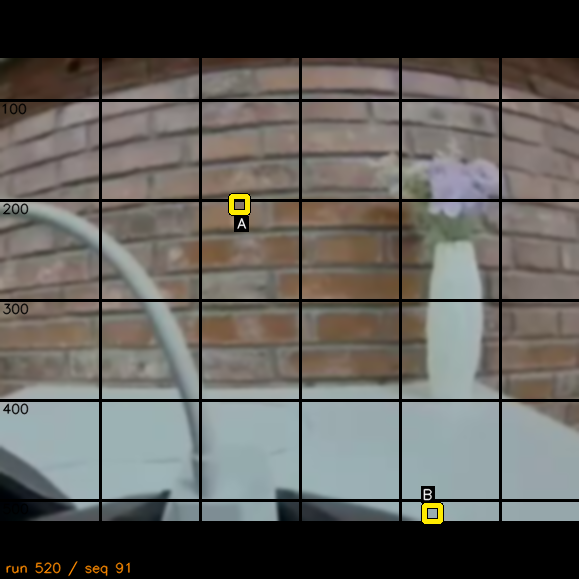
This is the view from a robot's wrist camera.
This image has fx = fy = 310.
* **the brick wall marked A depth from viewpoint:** 49.4 cm
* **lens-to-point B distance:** 18.6 cm
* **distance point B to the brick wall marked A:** 46.1 cm
